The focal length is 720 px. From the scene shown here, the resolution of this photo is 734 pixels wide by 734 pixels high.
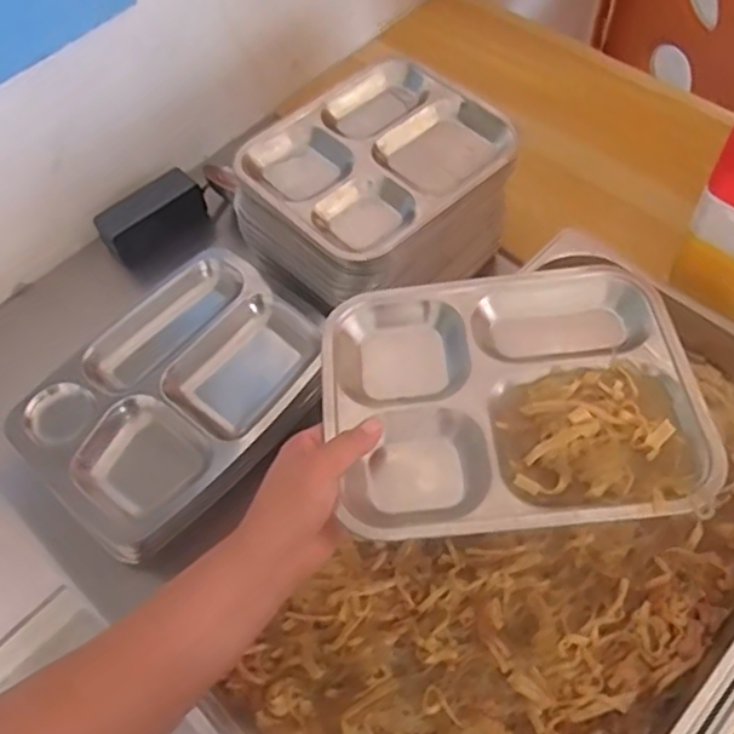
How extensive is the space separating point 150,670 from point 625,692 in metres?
0.34

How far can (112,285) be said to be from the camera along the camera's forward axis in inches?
36.82

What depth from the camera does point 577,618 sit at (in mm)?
546

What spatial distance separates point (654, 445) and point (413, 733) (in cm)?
26.1

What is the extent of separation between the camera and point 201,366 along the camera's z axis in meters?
0.71

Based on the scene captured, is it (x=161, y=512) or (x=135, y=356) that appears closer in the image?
(x=161, y=512)

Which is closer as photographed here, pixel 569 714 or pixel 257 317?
pixel 569 714

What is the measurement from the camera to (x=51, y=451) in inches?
25.97

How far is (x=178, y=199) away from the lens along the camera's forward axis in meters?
0.90

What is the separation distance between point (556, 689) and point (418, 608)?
0.11 metres

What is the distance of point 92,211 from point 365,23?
520 millimetres

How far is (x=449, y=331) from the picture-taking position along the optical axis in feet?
1.76

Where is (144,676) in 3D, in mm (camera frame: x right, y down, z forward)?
(-122, 169, 394)

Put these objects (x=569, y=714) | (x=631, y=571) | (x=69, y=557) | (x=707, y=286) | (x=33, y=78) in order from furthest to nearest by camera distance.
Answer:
(x=69, y=557)
(x=33, y=78)
(x=707, y=286)
(x=631, y=571)
(x=569, y=714)

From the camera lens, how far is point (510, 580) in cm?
56.0

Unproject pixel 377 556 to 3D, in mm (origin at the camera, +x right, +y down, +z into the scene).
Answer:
(8, 151, 573)

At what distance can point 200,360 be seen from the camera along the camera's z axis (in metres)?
0.72

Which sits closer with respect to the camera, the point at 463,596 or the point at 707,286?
the point at 463,596

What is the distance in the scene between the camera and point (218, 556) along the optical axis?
1.396ft

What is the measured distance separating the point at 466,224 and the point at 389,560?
36.2 centimetres

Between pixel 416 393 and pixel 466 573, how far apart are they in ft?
0.51

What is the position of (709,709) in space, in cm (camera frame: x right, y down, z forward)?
(22.7, 22.7, 47.7)

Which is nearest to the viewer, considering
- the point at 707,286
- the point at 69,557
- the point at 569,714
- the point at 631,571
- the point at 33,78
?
the point at 569,714
